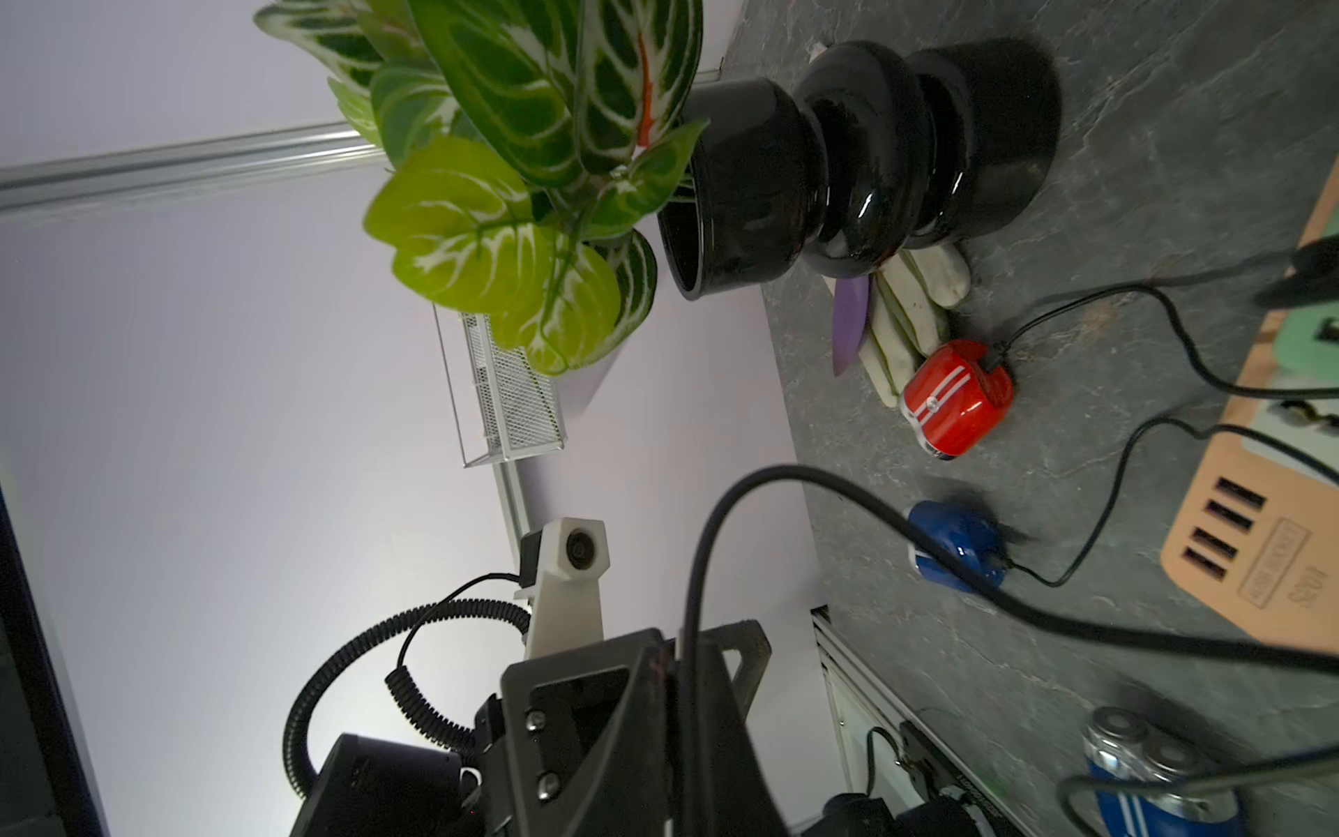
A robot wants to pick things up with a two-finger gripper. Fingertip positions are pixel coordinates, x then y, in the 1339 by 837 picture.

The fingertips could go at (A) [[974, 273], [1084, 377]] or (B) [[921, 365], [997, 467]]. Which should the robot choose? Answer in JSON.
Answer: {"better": "B", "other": "off_balance"}

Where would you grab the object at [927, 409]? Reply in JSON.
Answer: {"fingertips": [[955, 322], [1036, 417]]}

